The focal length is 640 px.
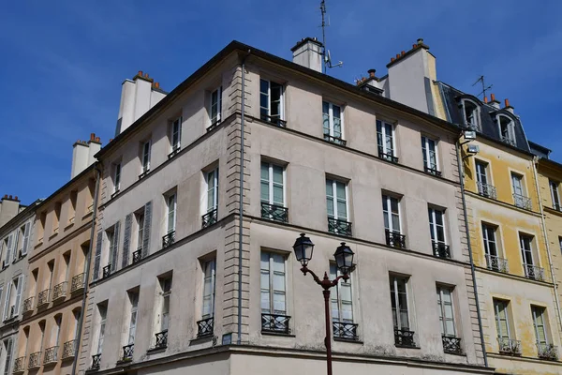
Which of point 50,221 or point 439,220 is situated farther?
point 50,221

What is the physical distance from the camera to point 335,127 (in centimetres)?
1727

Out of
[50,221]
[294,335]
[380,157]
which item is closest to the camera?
[294,335]

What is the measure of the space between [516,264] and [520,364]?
3.20 meters

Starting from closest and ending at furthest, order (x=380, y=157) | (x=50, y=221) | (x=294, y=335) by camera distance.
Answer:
(x=294, y=335)
(x=380, y=157)
(x=50, y=221)

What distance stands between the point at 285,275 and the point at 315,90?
5.21 m

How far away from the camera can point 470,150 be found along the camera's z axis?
19781 mm

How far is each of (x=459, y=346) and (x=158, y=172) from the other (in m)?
9.53

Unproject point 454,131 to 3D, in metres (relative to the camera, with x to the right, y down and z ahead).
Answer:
(5.44, -1.75, 19.97)

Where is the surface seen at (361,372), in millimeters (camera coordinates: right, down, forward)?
(1857, 4290, 14781)

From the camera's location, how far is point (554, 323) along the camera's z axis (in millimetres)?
20344

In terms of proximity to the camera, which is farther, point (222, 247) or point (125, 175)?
point (125, 175)

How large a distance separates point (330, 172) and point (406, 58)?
324 inches

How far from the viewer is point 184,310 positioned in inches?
591

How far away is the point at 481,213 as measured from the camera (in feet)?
65.4

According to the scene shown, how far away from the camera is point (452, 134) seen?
19984 mm

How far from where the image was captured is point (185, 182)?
16.5 m

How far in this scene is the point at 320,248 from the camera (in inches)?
601

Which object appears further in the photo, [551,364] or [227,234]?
[551,364]

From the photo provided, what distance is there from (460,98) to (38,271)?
57.2 ft

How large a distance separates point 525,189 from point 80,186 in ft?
52.4

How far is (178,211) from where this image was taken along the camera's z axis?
16.5m

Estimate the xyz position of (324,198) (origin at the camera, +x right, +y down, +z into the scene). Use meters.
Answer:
(1.08, 0.27, 15.87)
